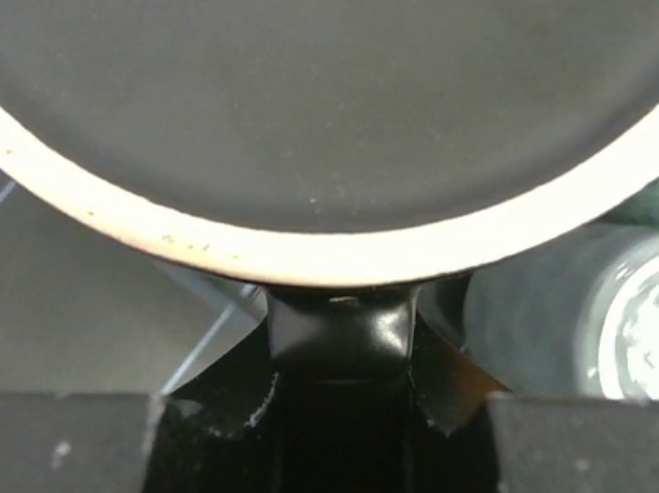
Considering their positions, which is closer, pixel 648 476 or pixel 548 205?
pixel 648 476

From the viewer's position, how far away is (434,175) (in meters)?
0.070

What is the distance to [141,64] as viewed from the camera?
0.077 meters

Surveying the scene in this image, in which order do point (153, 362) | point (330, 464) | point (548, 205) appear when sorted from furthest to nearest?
point (153, 362), point (330, 464), point (548, 205)

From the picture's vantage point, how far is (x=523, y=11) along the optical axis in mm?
72

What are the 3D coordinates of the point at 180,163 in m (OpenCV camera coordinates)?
(-0.018, -0.010, 0.073)

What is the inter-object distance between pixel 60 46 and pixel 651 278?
20.2cm

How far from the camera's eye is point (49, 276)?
272 millimetres

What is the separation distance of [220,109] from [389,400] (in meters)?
0.046

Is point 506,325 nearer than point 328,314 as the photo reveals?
No

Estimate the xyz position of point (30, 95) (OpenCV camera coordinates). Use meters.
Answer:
(-0.037, -0.018, 0.076)

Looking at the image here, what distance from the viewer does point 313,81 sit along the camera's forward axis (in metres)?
0.075

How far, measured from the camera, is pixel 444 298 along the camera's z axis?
31.0cm

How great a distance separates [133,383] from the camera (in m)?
0.282

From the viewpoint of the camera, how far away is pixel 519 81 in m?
0.071

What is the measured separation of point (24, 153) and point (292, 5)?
0.037 m

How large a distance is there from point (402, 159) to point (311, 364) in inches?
1.28

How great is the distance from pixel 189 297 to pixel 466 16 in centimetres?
23.4

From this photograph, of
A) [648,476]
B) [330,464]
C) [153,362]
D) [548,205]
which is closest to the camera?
[648,476]

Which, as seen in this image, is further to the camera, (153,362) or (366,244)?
(153,362)

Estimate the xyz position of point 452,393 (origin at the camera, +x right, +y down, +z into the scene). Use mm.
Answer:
(17, 20, 84)

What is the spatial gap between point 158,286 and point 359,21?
0.228 metres

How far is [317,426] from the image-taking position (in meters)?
0.091
